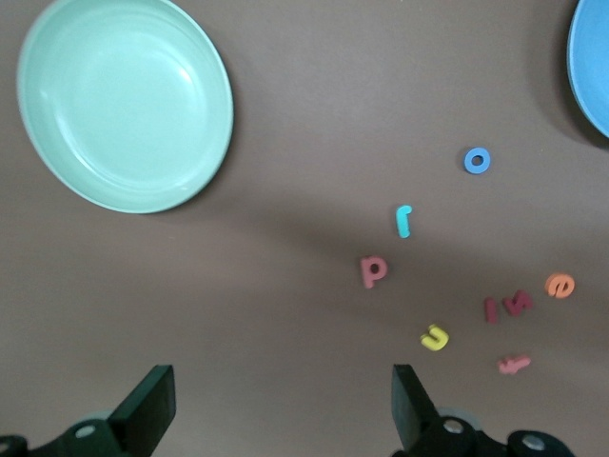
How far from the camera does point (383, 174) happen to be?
1.205 ft

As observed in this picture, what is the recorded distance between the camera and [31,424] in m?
0.458

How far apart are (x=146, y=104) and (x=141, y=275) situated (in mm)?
180

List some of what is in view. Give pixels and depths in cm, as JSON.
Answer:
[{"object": "green plate", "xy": [124, 106], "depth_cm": 35.5}]

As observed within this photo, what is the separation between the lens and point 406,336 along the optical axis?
409 millimetres

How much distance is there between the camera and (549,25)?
12.95 inches

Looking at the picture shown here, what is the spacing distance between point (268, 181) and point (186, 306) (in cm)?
16.8

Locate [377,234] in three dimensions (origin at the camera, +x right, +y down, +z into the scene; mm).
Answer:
(72, 2, 382)

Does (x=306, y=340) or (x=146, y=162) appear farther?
(x=306, y=340)

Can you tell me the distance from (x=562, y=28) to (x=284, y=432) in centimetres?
51.3

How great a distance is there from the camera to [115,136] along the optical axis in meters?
0.362

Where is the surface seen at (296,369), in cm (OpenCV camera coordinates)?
(-1.3, 15.8, 42.5)

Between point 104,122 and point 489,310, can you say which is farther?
point 489,310

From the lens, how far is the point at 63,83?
350mm

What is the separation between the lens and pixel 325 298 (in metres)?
0.402

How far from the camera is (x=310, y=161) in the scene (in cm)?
36.7

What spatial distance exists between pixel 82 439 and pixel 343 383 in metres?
0.363

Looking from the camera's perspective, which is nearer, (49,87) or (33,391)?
(49,87)
